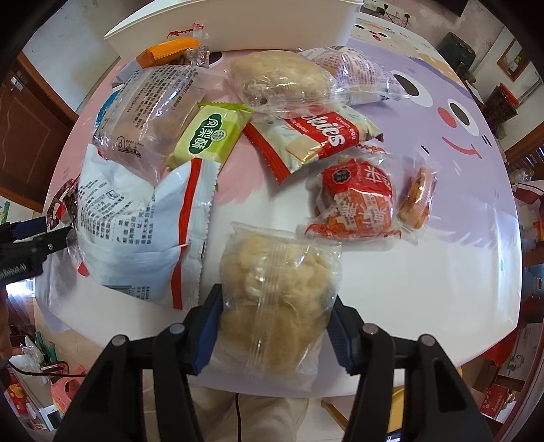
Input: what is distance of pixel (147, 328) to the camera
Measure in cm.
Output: I'd say 12.0 cm.
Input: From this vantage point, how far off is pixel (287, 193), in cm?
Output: Looks like 13.7 cm.
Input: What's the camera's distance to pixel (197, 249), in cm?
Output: Roughly 10.4 cm.
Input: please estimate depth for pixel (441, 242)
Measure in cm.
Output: Looks like 12.8 cm.
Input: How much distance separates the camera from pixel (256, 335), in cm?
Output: Around 9.3 cm.
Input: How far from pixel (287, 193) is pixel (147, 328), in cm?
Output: They're about 14.0 cm apart.
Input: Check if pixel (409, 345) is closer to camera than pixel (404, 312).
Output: Yes
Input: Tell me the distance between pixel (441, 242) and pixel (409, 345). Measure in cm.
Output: Somewhere around 11.0 cm.
